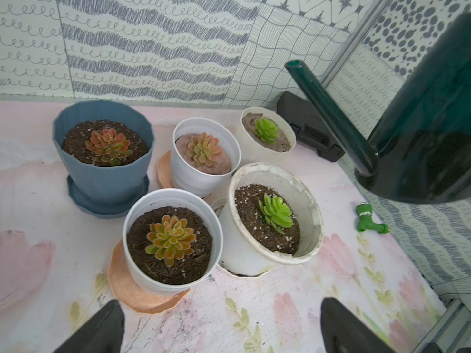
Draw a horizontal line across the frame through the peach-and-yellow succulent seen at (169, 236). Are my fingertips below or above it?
below

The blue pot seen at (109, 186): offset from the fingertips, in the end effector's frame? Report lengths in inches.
left: 6.6, then down: 2.2, then forward: 9.0

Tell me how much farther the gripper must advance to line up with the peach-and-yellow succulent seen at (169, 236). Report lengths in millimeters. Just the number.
163

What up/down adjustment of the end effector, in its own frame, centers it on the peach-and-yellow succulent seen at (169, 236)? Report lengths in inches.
down: 3.6

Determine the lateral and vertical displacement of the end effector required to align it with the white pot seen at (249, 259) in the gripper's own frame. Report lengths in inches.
right: 1.6, then down: 6.2

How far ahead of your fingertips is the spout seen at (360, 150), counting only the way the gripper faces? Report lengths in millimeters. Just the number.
158

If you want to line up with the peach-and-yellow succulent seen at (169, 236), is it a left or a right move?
left

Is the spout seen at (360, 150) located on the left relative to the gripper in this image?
nope

